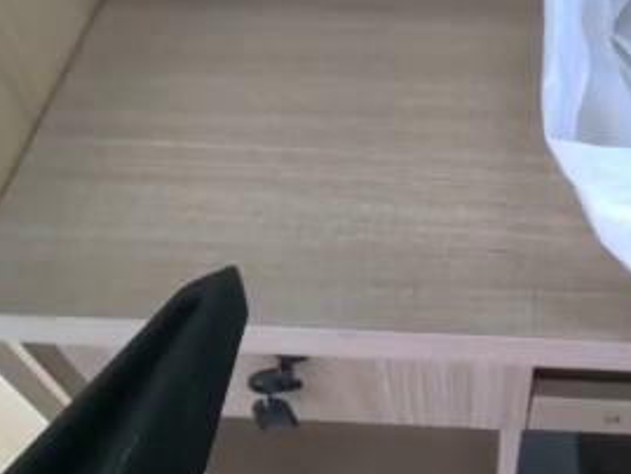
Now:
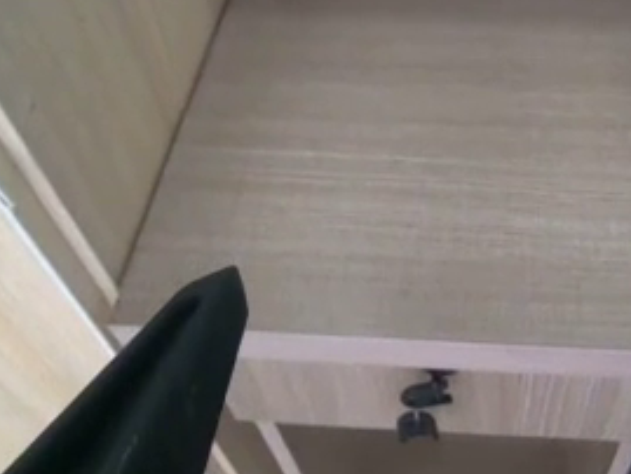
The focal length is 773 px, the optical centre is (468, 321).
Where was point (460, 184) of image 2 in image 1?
[314, 172]
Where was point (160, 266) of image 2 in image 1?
[7, 254]
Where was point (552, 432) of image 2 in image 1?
[422, 420]
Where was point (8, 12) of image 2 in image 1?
out of view
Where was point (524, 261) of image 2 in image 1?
[367, 247]
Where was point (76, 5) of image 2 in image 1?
out of view
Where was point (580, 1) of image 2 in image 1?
out of view
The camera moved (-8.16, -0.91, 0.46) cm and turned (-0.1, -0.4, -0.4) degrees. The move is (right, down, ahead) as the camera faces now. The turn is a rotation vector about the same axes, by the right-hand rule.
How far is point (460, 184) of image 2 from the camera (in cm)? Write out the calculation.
In image 1: (314, 172)
Lens distortion: small
Without the rotation = (314, 172) rotated by (0.1, 0.4, 0.4) degrees = (321, 170)
Shift in x = 321 − 460 = -139 px
Pixels from centre = 321 − 468 = -147 px
Depth = (focal length × move right − pixels from centre × move ahead) / shift = (773 × (-8.16) − (-147) × 0.46) / (-139) = (-6307.68 − (-67.62)) / (-139) = -6240.06 / (-139) = 44.9 cm
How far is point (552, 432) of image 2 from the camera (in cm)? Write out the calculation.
In image 1: (422, 420)
Lens distortion: small
Without the rotation = (422, 420) rotated by (0.1, 0.4, 0.4) degrees = (427, 418)
Shift in x = 427 − 552 = -125 px
Pixels from centre = 427 − 468 = -41 px
Depth = (focal length × move right − pixels from centre × move ahead) / shift = (773 × (-8.16) − (-41) × 0.46) / (-125) = (-6307.68 − (-18.86)) / (-125) = -6288.82 / (-125) = 50.3 cm
